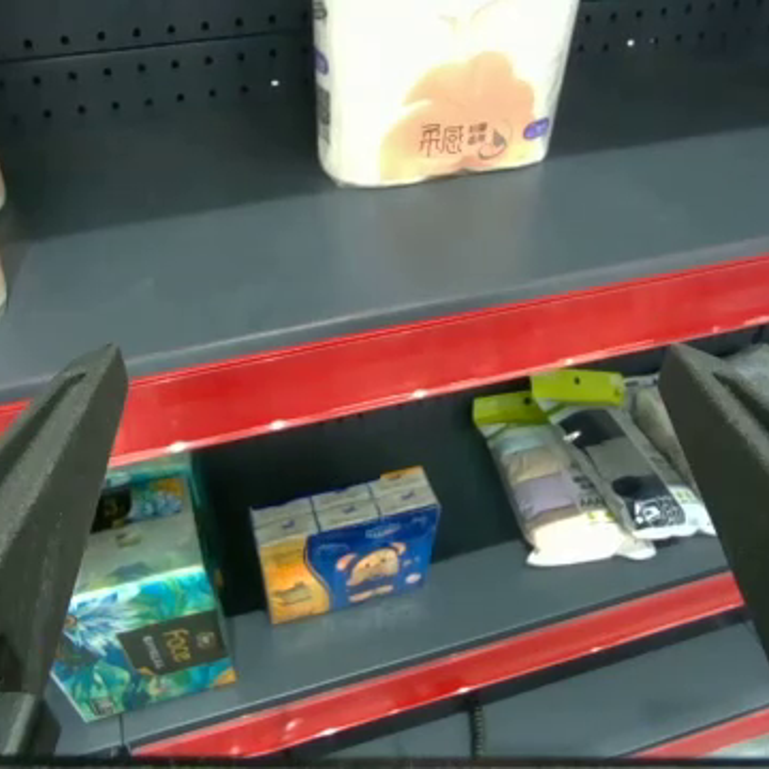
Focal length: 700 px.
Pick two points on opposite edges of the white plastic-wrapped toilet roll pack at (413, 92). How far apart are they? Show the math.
True size ≈ 15.4 cm
Opposite edges: (319, 92), (558, 92)
Apparent size = 558 - 319 = 239 px
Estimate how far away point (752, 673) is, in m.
1.016
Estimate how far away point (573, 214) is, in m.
0.423
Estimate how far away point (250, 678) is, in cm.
63.4
